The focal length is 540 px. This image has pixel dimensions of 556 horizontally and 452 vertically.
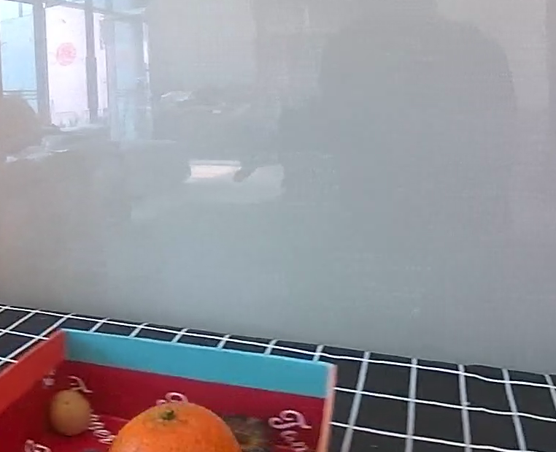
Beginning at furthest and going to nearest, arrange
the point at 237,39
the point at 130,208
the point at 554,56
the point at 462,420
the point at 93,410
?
1. the point at 130,208
2. the point at 237,39
3. the point at 554,56
4. the point at 462,420
5. the point at 93,410

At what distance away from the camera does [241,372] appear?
29.4 centimetres

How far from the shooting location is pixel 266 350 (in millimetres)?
427

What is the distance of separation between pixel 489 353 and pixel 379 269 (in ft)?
0.404

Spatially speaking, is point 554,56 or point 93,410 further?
point 554,56

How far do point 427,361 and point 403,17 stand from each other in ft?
0.907

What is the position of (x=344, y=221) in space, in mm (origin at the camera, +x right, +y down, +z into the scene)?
(56, -5, 458)

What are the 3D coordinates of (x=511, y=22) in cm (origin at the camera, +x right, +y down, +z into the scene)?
(19.5, -17.2, 39.5)

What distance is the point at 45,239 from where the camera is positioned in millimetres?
528

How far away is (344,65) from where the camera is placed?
17.11 inches

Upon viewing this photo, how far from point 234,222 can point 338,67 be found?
163 millimetres

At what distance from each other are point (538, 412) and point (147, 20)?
17.78 inches

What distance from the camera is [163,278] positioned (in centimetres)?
50.5

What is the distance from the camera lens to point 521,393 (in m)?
0.371

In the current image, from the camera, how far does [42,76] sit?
0.495m

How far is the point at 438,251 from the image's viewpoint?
44.3 cm

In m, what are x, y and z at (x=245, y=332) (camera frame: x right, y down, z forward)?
(-0.030, 0.098, 0.494)

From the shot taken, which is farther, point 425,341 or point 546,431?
point 425,341

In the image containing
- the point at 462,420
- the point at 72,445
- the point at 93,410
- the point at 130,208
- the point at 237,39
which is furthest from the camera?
the point at 130,208

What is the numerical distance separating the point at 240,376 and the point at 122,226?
0.261 meters

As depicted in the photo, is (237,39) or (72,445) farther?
(237,39)

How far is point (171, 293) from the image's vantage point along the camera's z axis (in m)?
0.506

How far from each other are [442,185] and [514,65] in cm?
12.0
